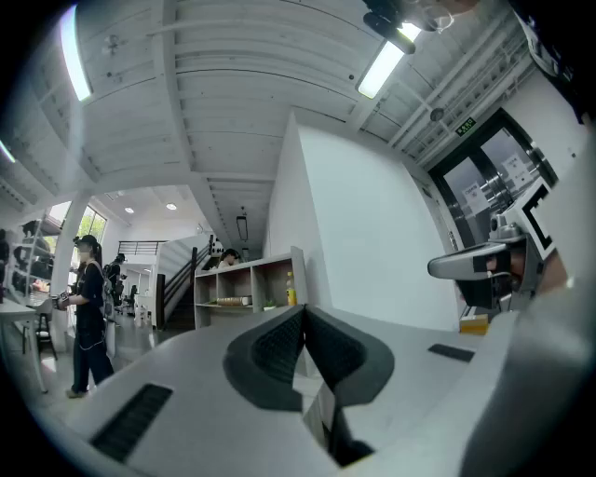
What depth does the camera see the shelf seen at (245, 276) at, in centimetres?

87.6

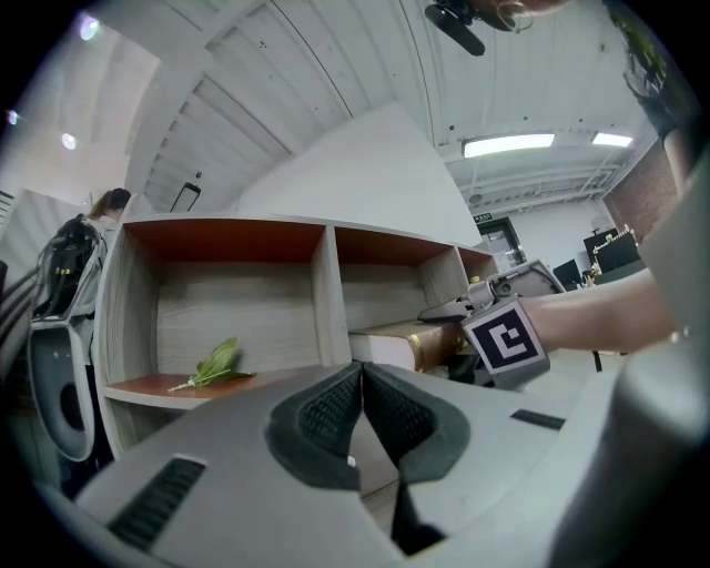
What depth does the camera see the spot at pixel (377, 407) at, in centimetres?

8.9

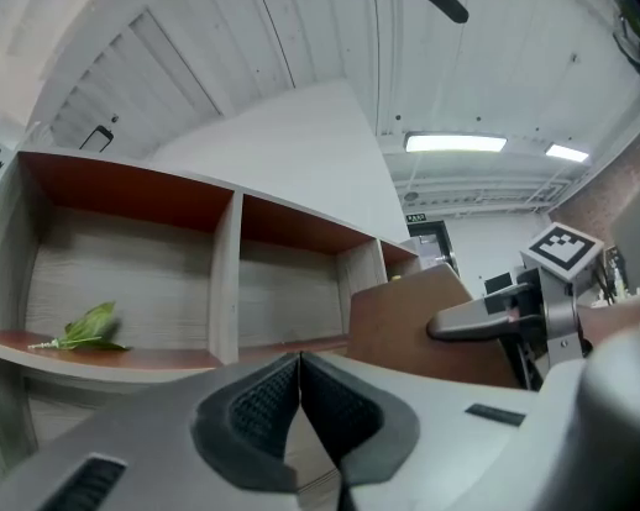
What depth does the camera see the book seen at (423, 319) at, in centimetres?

18.7

